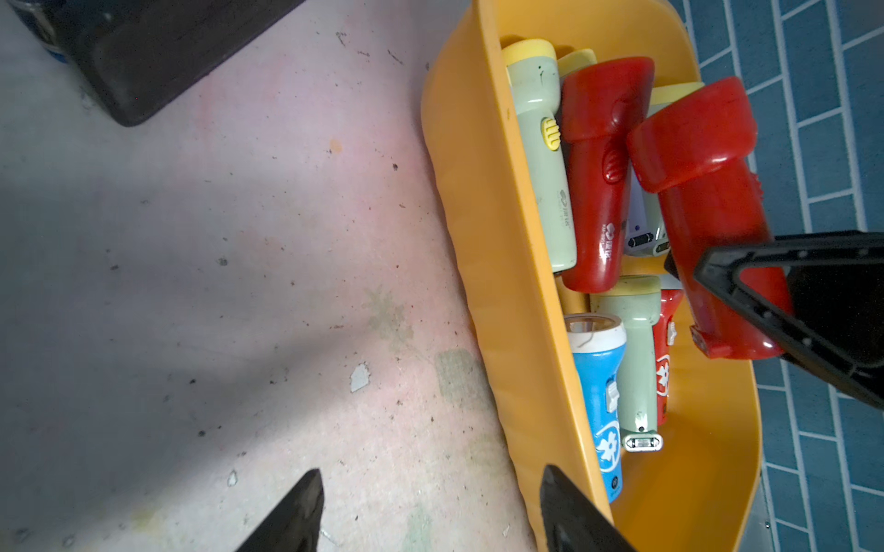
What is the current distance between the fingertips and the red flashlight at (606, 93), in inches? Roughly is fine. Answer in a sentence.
The Euclidean distance from the gripper fingertips to the red flashlight at (606, 93) is 8 in.
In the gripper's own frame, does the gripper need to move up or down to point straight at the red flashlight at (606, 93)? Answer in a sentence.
For pointing at the red flashlight at (606, 93), the required vertical shift in the gripper's frame is up.
